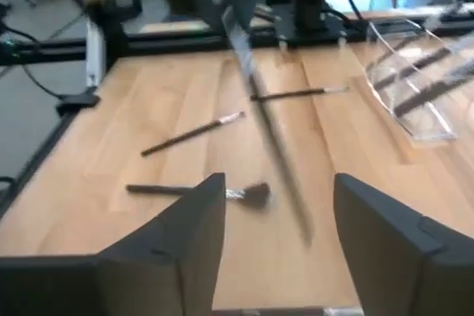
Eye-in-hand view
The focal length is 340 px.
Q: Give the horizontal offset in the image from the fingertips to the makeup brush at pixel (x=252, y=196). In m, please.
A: left by 0.010
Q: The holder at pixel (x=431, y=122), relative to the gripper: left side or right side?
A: right
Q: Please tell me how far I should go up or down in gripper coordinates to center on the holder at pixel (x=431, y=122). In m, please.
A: down by 0.078
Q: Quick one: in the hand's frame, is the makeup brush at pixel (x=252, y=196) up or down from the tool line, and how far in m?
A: down by 0.120
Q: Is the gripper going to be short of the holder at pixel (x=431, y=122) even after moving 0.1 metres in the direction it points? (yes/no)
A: yes
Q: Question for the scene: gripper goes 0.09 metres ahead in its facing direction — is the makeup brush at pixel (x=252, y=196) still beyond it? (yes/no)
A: yes
